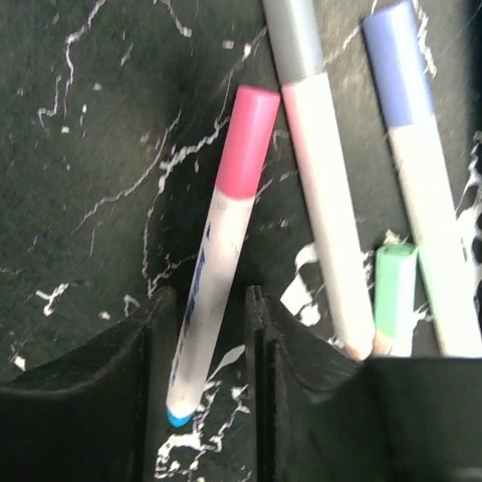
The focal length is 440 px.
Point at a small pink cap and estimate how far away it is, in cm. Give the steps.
Pixel: (249, 131)
Edge pixels: (233, 198), (260, 90)
Apparent size = sqrt((260 - 233)**2 + (198 - 90)**2) = 111 px
Real size ~ 3.0 cm
Distance = focal length * real size / apparent size = 440 * 3.0 / 111 = 11.9 cm
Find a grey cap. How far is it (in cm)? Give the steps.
Pixel: (299, 22)
Edge pixels: (270, 43), (318, 33)
Apparent size = sqrt((318 - 270)**2 + (43 - 33)**2) = 49 px
Real size ~ 1.3 cm
Distance = focal length * real size / apparent size = 440 * 1.3 / 49 = 11.7 cm
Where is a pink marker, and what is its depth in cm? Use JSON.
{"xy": [258, 102], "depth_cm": 11.5}
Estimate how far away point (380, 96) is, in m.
0.123
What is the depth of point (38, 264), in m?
0.150
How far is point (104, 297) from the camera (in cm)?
15.5
